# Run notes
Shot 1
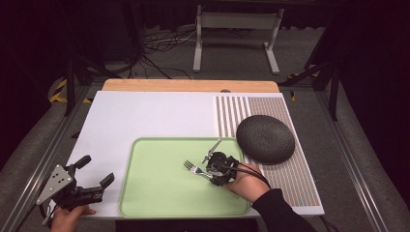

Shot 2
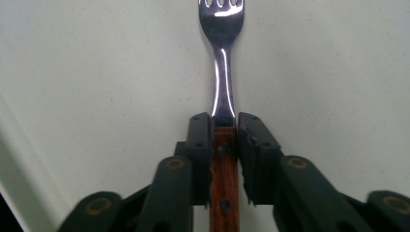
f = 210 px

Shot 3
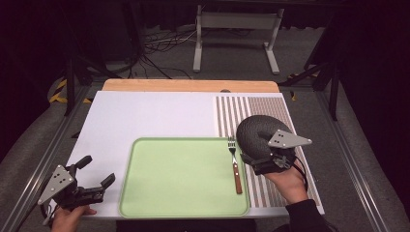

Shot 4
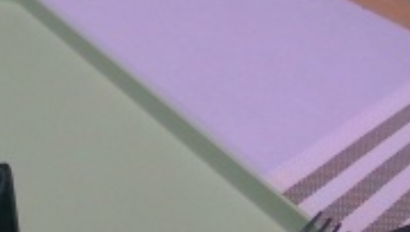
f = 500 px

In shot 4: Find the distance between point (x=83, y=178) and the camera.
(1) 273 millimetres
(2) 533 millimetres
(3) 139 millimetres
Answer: (1)
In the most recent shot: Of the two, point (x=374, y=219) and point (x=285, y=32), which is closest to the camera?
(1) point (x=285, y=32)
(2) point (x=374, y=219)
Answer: (2)
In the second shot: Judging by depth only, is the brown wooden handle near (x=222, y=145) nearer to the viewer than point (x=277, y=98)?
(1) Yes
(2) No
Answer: (1)
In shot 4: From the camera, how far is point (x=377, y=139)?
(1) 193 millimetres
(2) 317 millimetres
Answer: (2)
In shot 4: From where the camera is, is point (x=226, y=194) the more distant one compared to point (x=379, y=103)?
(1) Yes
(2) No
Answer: (2)
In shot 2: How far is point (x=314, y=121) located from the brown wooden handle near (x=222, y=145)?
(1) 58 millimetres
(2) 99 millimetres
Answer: (1)
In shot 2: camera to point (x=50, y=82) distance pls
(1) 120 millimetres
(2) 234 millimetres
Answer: (1)
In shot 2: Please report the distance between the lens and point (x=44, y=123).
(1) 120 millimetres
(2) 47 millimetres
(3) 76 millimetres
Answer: (1)
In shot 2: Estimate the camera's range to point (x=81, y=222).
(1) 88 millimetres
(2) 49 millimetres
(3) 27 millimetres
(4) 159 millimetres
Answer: (2)
